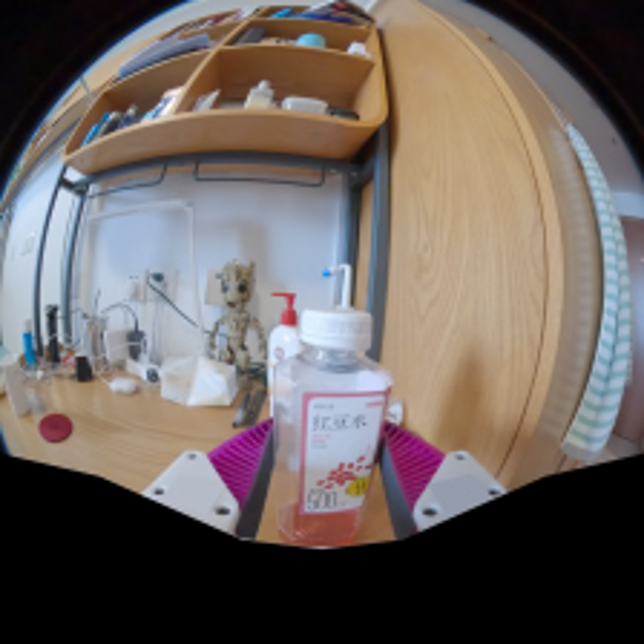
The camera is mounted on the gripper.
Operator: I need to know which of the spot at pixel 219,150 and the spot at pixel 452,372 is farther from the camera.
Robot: the spot at pixel 219,150
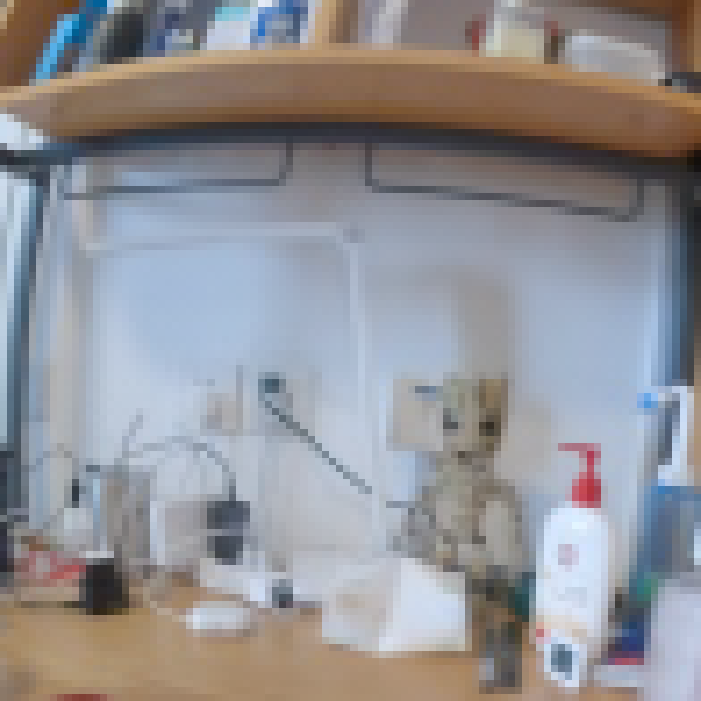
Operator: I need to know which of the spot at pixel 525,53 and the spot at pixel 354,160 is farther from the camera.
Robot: the spot at pixel 354,160
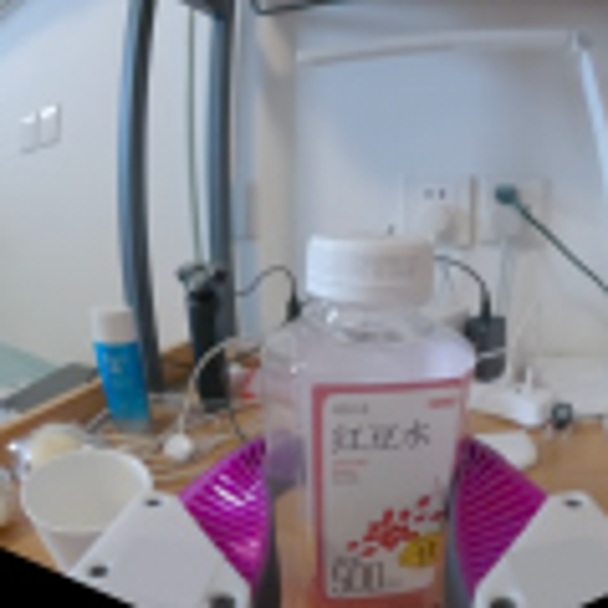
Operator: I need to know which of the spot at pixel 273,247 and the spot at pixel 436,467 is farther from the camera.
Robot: the spot at pixel 273,247
